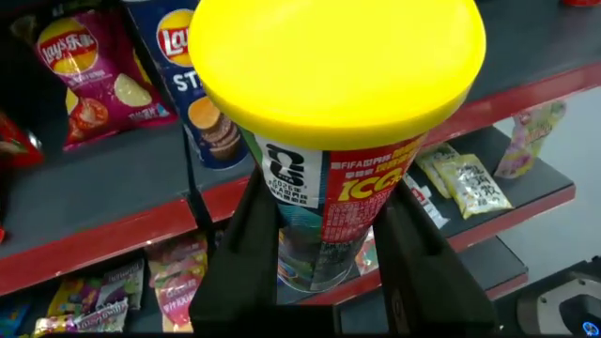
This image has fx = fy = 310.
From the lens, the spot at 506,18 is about 59.0 centimeters away.
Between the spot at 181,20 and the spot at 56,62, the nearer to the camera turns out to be the spot at 181,20.
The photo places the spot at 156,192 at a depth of 35.2 centimeters.
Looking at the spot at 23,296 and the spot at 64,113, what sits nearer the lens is the spot at 64,113.
